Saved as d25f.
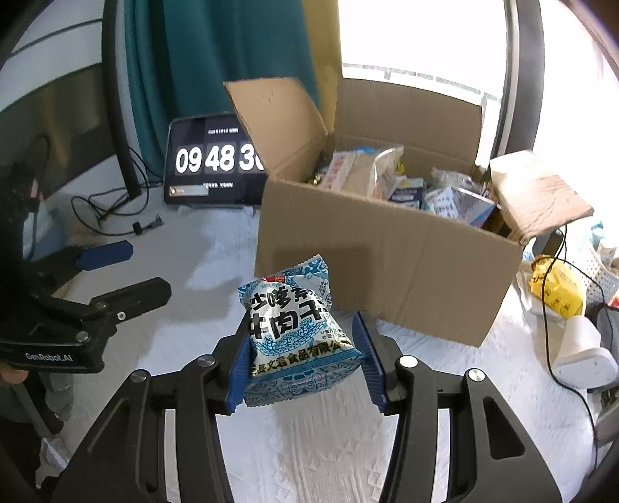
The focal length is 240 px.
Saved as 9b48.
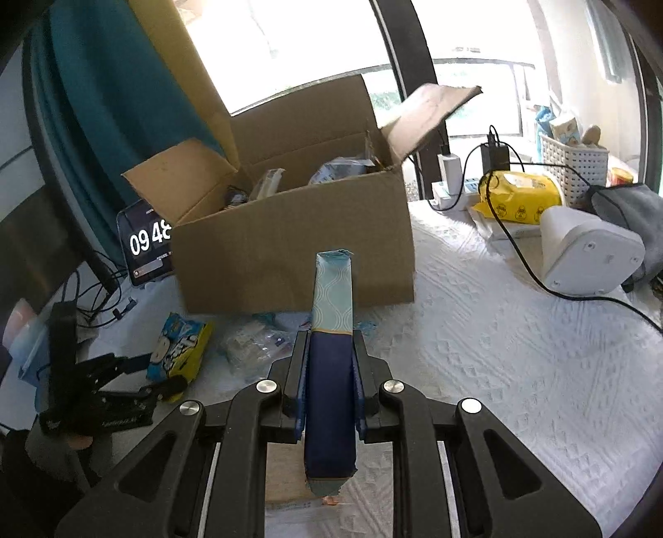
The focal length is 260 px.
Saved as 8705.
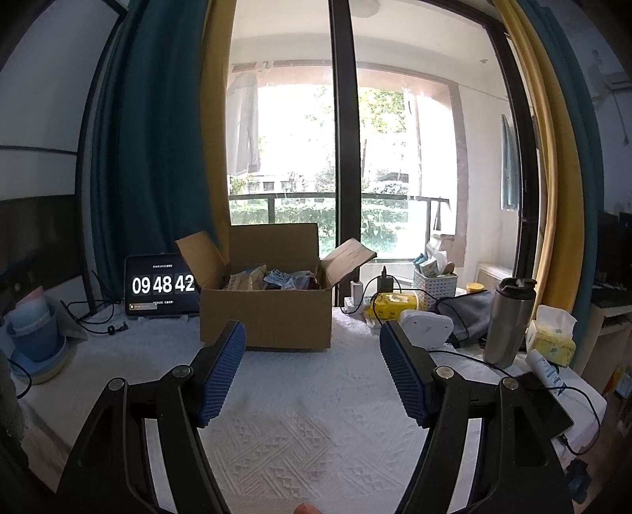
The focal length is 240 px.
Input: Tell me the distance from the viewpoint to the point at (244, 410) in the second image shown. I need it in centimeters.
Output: Approximately 6.6cm.
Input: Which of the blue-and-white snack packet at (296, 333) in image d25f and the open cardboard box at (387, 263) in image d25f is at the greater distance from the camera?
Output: The open cardboard box.
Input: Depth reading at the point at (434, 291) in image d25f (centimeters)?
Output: Approximately 19.9cm.
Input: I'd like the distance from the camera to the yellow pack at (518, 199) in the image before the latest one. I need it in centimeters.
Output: Approximately 23.3cm.
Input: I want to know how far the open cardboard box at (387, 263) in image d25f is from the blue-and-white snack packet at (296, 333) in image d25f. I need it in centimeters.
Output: Approximately 13.6cm.
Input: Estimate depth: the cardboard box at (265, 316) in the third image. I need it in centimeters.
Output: Approximately 45.5cm.
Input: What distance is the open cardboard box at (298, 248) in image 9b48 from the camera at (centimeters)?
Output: Approximately 23.9cm.
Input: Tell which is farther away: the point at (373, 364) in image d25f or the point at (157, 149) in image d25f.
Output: The point at (157, 149) in image d25f.
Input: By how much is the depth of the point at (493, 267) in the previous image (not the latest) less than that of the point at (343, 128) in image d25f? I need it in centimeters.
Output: 13.1cm.
